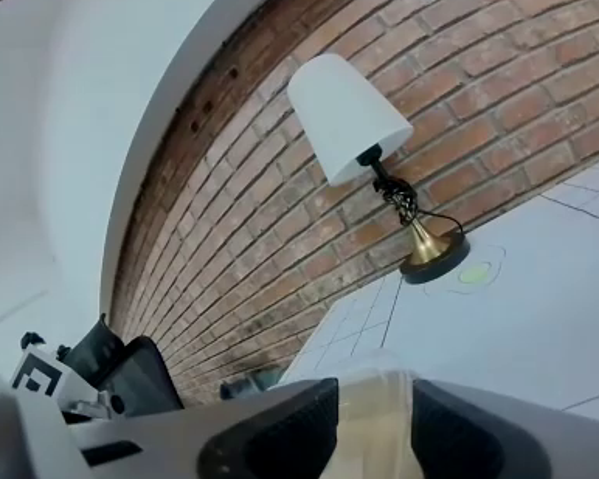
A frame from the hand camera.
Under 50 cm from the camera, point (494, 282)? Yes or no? yes
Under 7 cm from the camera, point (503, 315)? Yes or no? no
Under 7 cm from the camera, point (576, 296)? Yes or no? no
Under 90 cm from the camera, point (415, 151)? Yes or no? yes
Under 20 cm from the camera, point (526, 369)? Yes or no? yes
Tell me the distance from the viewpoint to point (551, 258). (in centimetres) 15.6
